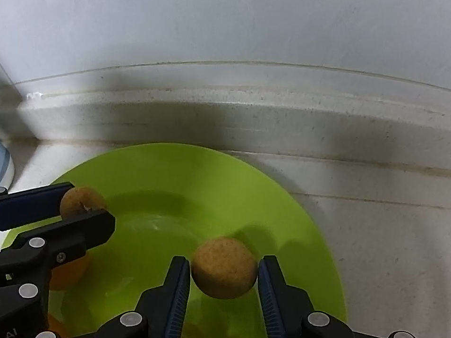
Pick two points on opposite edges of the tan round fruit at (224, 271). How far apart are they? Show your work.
Physical size ≈ 2.6 cm
Endpoints: (224, 237), (224, 299)
Apparent size = 299 − 237 = 62 px
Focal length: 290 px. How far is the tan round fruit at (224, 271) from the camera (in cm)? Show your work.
Distance from the camera = focal length × physical size ÷ apparent size = 290 × 2.6 ÷ 62 = 12.2 cm
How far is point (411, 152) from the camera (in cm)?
16.4
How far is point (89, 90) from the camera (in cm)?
19.3
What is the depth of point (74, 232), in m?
0.119
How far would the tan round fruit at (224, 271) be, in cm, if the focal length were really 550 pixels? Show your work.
Distance from the camera = focal length × physical size ÷ apparent size = 550 × 2.6 ÷ 62 = 23.1 cm
